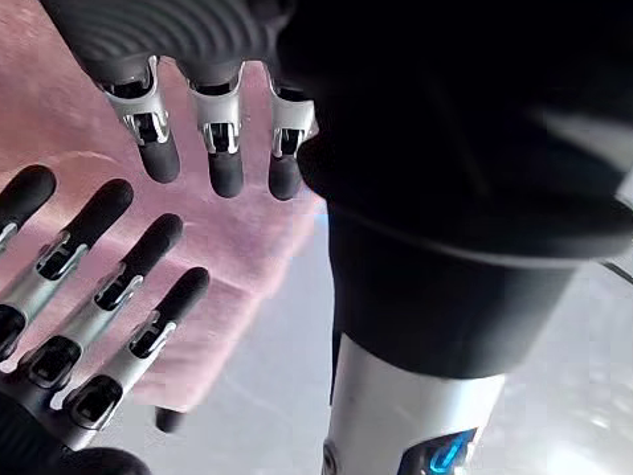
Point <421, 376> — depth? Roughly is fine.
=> roughly 0.06 m
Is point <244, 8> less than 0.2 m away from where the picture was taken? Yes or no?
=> yes
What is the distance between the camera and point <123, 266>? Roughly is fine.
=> roughly 0.18 m
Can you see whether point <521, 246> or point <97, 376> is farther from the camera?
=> point <97, 376>
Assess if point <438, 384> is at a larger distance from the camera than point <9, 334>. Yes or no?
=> no
